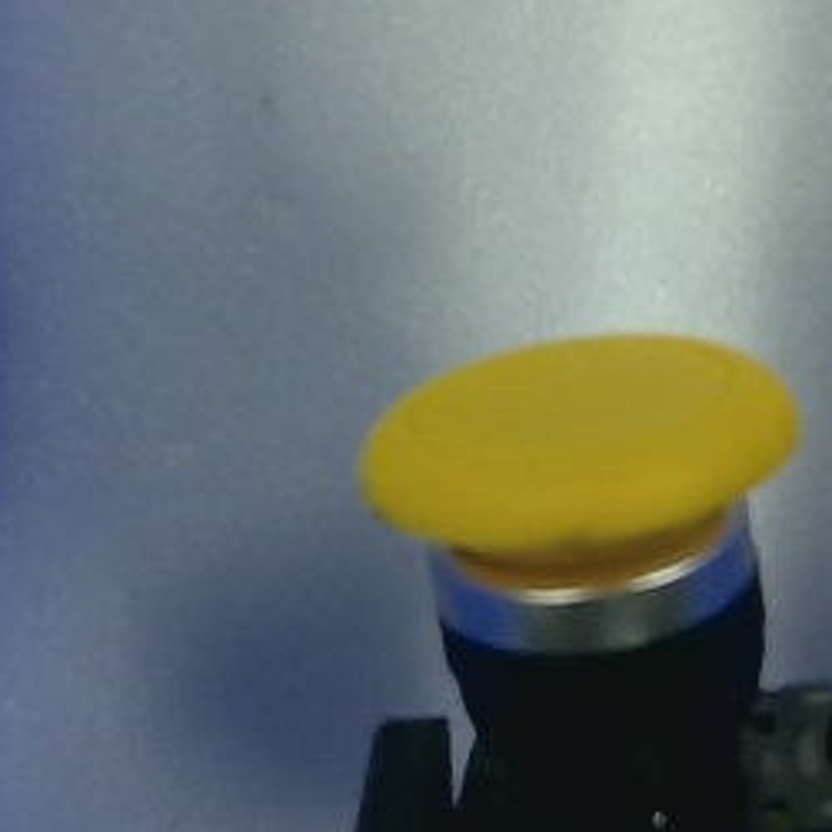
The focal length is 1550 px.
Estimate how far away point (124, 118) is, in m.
0.185
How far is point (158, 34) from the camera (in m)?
0.184
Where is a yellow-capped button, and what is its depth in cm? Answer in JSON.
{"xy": [580, 454], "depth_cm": 14.4}
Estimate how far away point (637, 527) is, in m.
0.139
